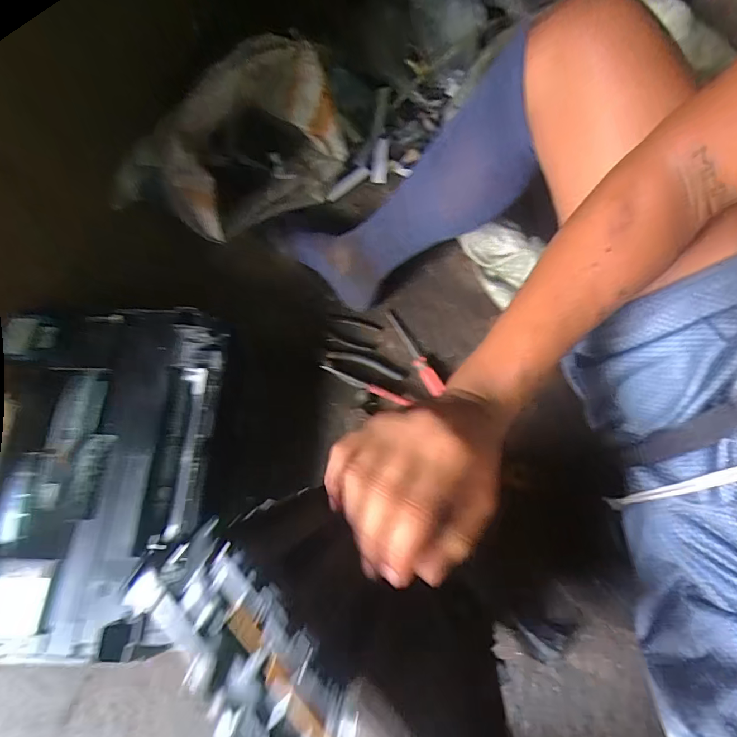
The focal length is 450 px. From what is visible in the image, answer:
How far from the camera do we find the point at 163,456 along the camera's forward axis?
63.7cm

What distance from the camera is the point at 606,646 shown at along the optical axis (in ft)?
1.867

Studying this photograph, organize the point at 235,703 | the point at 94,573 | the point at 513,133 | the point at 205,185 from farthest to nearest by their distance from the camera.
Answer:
the point at 205,185
the point at 94,573
the point at 513,133
the point at 235,703

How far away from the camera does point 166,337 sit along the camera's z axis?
64.5 cm

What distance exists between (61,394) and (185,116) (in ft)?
1.717

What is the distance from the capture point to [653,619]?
420 millimetres

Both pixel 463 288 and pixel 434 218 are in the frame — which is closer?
pixel 434 218

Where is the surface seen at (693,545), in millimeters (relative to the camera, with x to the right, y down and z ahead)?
(270, 147, 369)

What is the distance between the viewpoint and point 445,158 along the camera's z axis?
49.5 cm

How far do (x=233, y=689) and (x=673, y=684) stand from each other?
364mm

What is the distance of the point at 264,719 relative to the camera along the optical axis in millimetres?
206

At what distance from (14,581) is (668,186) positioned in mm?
747

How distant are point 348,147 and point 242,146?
0.210 meters

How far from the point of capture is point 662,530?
0.398 metres

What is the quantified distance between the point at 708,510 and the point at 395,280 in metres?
0.553

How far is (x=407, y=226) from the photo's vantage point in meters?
0.598

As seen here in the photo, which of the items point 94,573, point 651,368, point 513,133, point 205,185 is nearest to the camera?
point 651,368

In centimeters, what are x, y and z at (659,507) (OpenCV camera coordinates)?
(26.2, 12.5, 40.1)

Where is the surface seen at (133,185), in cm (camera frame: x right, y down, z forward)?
(-45.2, -35.3, 85.6)

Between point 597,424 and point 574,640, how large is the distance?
309 millimetres

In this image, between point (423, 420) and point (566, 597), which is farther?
point (566, 597)

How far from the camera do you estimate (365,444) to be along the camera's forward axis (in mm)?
284
